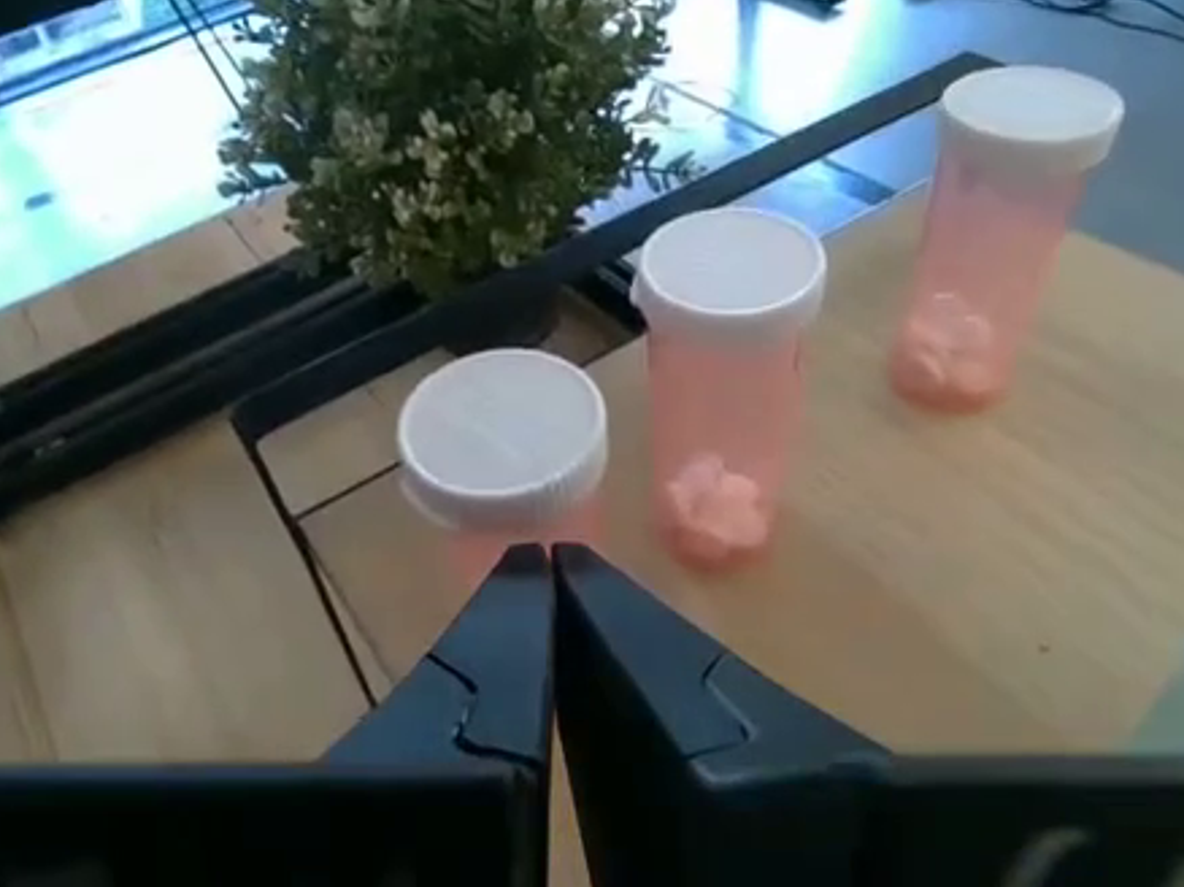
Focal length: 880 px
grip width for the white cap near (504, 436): 2.6 centimeters
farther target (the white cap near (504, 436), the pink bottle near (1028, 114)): The pink bottle
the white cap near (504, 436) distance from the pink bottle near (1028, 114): 10.6 centimeters
